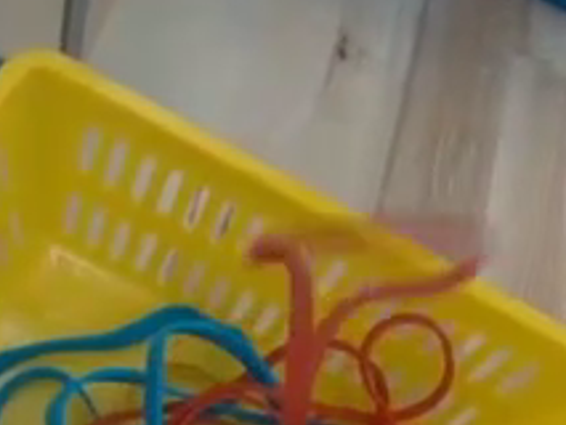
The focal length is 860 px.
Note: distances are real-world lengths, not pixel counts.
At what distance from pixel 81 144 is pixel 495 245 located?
0.449 ft

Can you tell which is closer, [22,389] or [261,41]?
[22,389]

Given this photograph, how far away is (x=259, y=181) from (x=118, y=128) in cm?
3.3

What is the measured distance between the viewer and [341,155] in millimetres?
271

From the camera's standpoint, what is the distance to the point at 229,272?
20.8 cm

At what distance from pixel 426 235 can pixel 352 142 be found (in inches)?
1.47

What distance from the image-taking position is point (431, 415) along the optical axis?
0.218m

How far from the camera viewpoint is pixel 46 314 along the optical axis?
0.213m

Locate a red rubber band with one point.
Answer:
(296, 336)

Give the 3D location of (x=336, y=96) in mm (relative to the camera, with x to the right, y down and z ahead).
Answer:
(16, -36, 282)

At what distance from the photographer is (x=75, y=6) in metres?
0.212

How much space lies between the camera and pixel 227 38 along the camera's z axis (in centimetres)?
28.0

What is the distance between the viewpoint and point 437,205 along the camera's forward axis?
272 millimetres

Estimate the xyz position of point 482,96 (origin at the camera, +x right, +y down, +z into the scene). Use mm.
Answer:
(66, -38, 301)

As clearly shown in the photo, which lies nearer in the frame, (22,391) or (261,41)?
(22,391)

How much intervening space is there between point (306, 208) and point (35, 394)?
80mm

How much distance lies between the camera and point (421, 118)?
28.8 cm

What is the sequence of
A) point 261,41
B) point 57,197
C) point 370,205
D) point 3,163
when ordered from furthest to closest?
1. point 261,41
2. point 370,205
3. point 57,197
4. point 3,163
